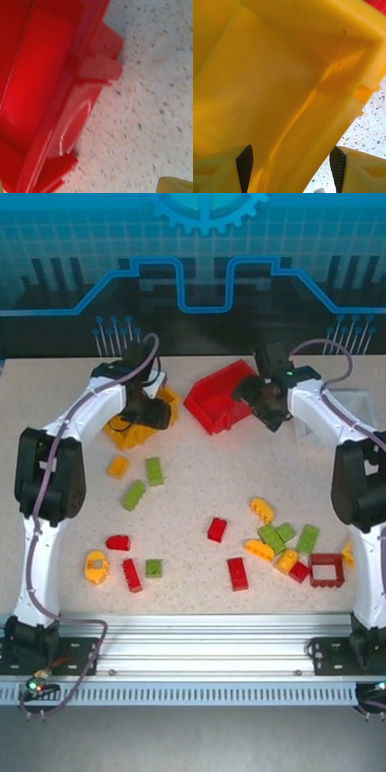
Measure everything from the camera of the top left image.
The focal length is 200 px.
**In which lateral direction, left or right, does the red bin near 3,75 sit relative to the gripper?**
left

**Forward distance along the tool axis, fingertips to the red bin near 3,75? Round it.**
13 cm

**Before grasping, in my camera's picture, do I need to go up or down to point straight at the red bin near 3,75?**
up

